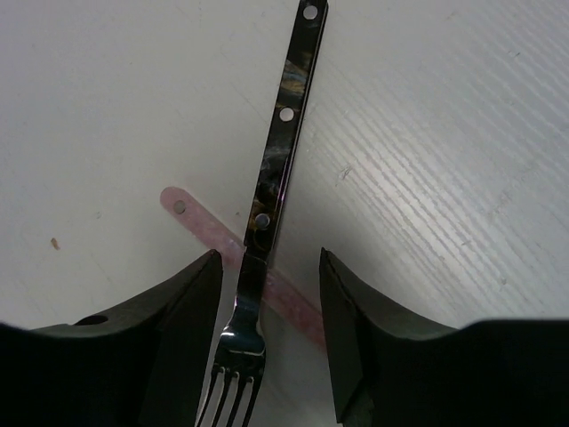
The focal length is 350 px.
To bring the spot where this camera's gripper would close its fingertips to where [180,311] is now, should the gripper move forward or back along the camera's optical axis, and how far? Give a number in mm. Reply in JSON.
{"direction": "back", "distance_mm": 60}

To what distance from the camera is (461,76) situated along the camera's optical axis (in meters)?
0.144

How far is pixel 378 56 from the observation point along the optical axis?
0.150 meters

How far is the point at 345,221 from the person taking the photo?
15.2 centimetres

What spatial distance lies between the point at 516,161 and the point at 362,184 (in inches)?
2.46

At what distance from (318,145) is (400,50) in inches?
2.09

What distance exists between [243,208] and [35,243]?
0.115m

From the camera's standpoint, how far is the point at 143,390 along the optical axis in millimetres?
68

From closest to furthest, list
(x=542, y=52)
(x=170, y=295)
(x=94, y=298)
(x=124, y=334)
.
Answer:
1. (x=124, y=334)
2. (x=170, y=295)
3. (x=542, y=52)
4. (x=94, y=298)

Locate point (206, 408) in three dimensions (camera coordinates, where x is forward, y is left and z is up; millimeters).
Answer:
(162, 37, -89)

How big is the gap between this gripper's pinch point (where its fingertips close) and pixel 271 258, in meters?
0.008

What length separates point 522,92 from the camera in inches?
5.50

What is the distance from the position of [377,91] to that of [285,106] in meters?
0.040

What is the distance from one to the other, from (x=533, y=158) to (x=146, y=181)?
17.1cm

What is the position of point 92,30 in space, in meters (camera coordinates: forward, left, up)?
(0.175, 0.098, 0.096)

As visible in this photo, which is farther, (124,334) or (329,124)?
(329,124)

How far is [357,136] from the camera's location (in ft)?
0.496

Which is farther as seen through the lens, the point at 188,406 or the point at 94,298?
the point at 94,298

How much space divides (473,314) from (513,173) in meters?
0.060

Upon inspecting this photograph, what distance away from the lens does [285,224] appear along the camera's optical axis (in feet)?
0.514

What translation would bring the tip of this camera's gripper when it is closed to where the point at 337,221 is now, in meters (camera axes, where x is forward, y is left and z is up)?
(0.003, -0.029, 0.016)

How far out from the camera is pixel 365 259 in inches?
5.92

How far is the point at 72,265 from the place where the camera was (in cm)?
17.7

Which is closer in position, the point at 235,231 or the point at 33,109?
the point at 235,231

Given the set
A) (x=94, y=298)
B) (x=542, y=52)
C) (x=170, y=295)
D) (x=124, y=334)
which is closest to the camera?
(x=124, y=334)

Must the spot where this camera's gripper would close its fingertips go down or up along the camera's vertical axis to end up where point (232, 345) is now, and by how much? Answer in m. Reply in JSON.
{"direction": "down", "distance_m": 0.039}

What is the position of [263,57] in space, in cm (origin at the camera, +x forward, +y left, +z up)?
(15.9, 1.0, 7.4)
